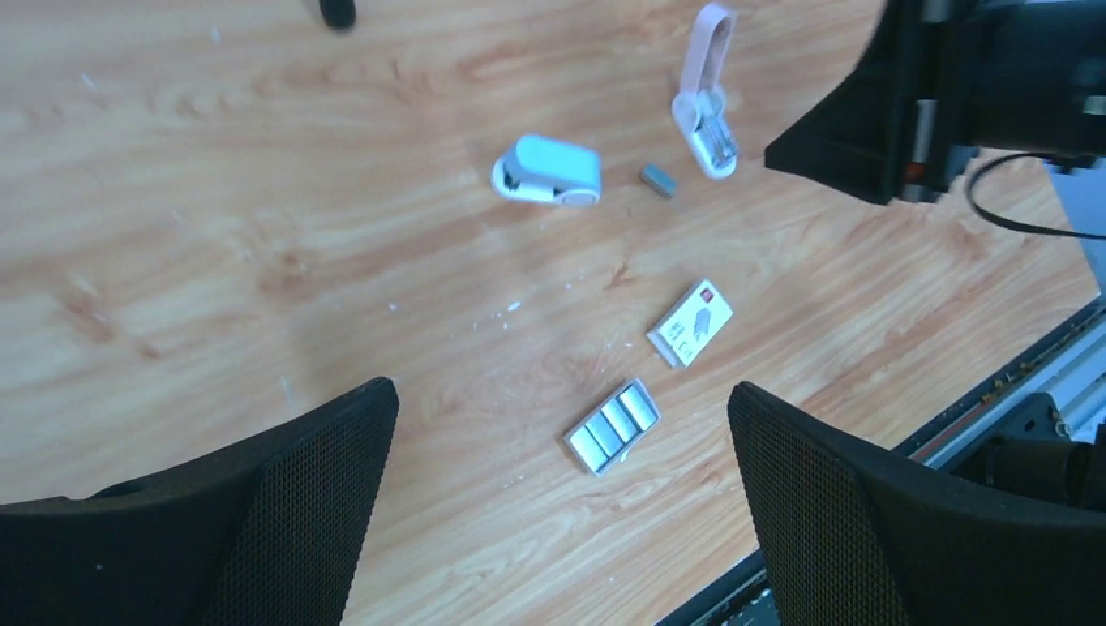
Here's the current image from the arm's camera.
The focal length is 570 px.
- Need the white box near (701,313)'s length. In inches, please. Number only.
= 2.3
